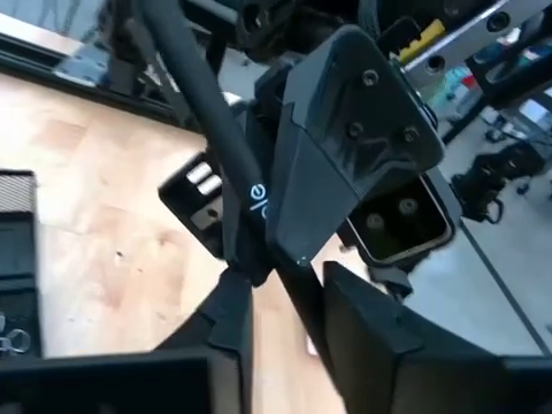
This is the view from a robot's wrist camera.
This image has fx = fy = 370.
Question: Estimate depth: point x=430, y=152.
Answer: It's roughly 12.6 centimeters from the lens.

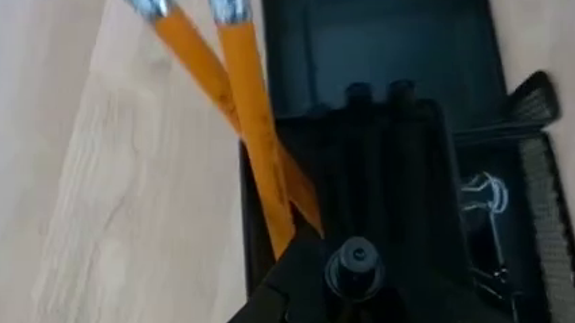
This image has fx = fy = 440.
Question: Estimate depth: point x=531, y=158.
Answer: It's roughly 18.7 centimeters from the lens.

